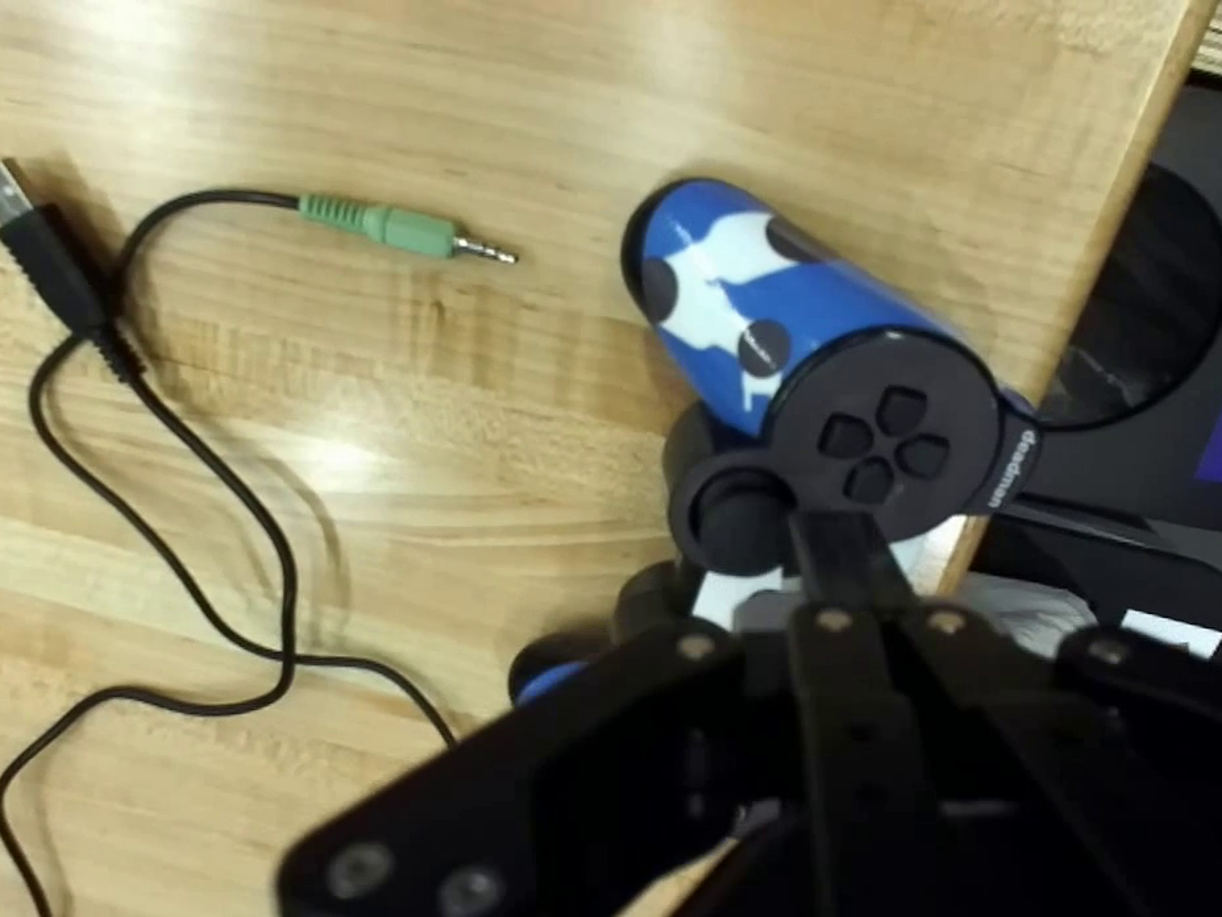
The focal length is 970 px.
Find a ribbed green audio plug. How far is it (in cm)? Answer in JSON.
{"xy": [399, 231], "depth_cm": 22.0}
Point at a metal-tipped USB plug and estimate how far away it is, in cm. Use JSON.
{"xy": [63, 269], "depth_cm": 23.2}
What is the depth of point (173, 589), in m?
0.29
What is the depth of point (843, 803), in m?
0.09
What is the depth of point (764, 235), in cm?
19.3
